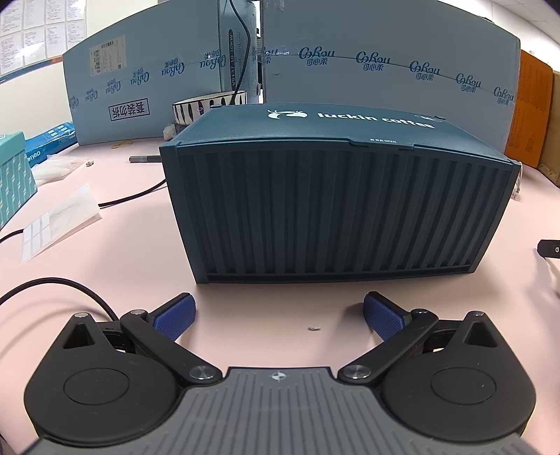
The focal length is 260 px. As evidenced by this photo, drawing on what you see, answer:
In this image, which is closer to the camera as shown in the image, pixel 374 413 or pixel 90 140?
pixel 374 413

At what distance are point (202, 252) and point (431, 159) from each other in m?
0.137

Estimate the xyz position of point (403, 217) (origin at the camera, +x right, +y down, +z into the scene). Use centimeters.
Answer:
(6.7, -0.9, 12.9)

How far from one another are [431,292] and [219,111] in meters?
0.194

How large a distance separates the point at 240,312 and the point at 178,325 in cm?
4.3

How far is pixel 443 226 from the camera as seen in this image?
13.7cm

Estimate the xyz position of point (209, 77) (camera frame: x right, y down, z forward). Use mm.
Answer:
(-117, -263, 370)

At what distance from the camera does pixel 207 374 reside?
60mm

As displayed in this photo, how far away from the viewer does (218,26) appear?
310 millimetres

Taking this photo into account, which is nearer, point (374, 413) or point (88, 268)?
point (374, 413)

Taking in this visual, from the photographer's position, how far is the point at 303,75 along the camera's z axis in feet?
1.151

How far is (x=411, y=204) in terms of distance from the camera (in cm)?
12.4

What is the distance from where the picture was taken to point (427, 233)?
137mm

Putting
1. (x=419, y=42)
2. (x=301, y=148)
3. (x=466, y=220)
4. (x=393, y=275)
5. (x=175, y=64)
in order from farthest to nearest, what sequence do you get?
(x=175, y=64)
(x=419, y=42)
(x=393, y=275)
(x=466, y=220)
(x=301, y=148)

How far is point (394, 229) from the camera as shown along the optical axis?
137mm

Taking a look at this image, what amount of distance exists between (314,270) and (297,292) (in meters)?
0.018

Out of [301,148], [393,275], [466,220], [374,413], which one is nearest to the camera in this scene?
[374,413]

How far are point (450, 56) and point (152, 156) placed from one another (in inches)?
19.72

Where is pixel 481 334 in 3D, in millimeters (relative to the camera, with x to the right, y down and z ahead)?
(75, 37, 71)

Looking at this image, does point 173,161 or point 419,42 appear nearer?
point 173,161

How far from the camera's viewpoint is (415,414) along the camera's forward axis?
4.1 centimetres

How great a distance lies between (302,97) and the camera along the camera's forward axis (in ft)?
1.226
